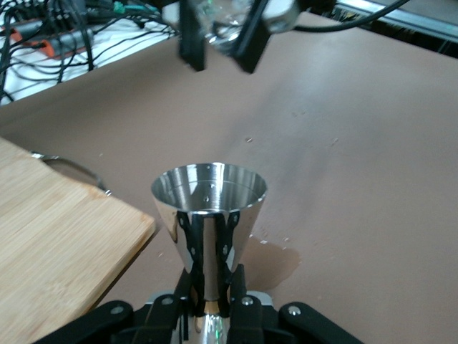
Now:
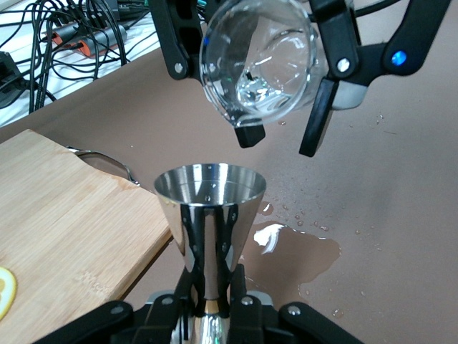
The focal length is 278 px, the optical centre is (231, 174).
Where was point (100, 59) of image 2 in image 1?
[65, 62]
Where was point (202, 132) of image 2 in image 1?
[173, 144]
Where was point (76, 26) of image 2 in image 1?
[39, 24]
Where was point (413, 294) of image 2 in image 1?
[360, 297]
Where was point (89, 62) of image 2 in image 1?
[53, 64]
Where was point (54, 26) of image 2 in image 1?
[13, 21]
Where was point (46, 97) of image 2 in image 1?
[4, 96]
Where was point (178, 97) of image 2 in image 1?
[148, 108]
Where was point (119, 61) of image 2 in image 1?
[86, 65]
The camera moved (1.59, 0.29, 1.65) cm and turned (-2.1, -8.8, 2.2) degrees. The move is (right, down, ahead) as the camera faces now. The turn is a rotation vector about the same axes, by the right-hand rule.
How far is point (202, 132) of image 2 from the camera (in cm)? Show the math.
Same point in image 1: (173, 144)
Lens distortion: small
Without the rotation = (173, 144) rotated by (2.1, 8.8, -2.2) degrees = (215, 136)
Parallax in x = 215 - 202 = 13 px
Pixels from centre = 215 - 231 = -16 px
Depth = (focal length * move right - pixels from centre * move ahead) / parallax = (278 * 1.59 - (-16) * 1.65) / 13 = (442.02 - (-26.4)) / 13 = 468.42 / 13 = 36.0 cm
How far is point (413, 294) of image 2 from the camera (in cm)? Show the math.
Same point in image 1: (360, 297)
Lens distortion: small
Without the rotation = (360, 297) rotated by (2.1, 8.8, -2.2) degrees = (419, 289)
Parallax in x = 419 - 413 = 6 px, too small to triangulate
Estimated depth: about 22.9 cm
